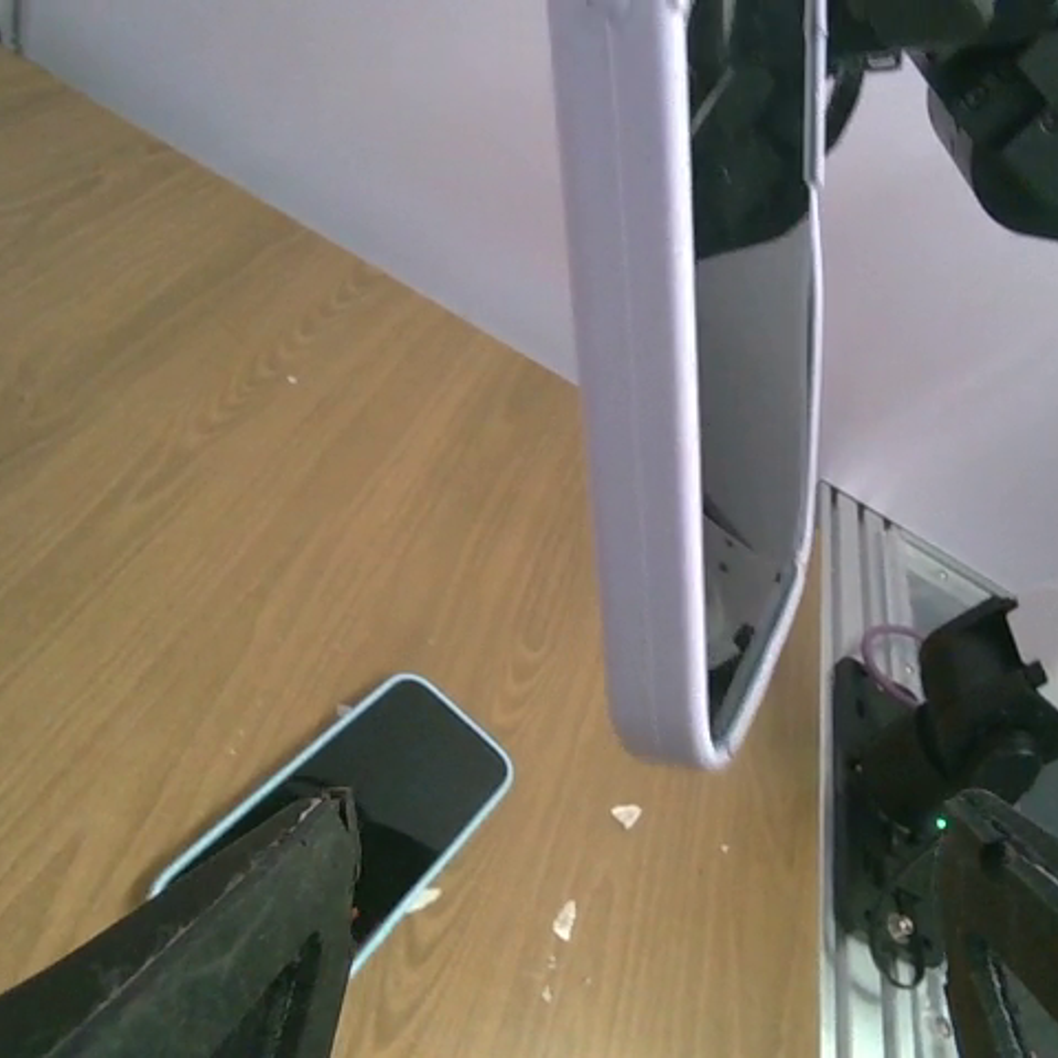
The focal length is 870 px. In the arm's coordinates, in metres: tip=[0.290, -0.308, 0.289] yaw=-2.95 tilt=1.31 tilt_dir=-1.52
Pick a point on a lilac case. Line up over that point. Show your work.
Lilac case: pixel (691, 574)
Where the gripper would land: below the picture
Offset right in the picture ≈ -0.009 m
Offset up in the picture ≈ 0.014 m
Picture right, in the arm's axes = (cos(yaw), sin(yaw)) = (cos(-2.95), sin(-2.95)) = (-0.982, -0.190)
Picture up, in the arm's axes = (-sin(yaw), cos(yaw)) = (0.190, -0.982)
Move = offset right × picture right + offset up × picture up = -0.009 × (-0.982, -0.190) + 0.014 × (0.190, -0.982) = (0.011, -0.012) m
Goal = tip + move = (0.290, -0.308) + (0.011, -0.012) = (0.301, -0.320) m
Distance to move = √(0.011² + (-0.012)²) = 0.016 m
Lined up before moving (within 0.02 m)? 0.016 < 0.02, so yes
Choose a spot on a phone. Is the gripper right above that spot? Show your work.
Phone: pixel (426, 772)
Where the gripper would land: below the picture
Offset right in the picture ≈ 0.036 m
Offset up in the picture ≈ 0.166 m
Picture right, in the arm's axes = (cos(yaw), sin(yaw)) = (cos(-2.95), sin(-2.95)) = (-0.982, -0.190)
Picture up, in the arm's axes = (-sin(yaw), cos(yaw)) = (0.190, -0.982)
Move = offset right × picture right + offset up × picture up = 0.036 × (-0.982, -0.190) + 0.166 × (0.190, -0.982) = (-0.004, -0.170) m
Goal = tip + move = (0.290, -0.308) + (-0.004, -0.170) = (0.286, -0.478) m
Distance to move = √((-0.004)² + (-0.170)²) = 0.170 m
Lined up (within 0.02 m)? 0.170 ≥ 0.02, so no
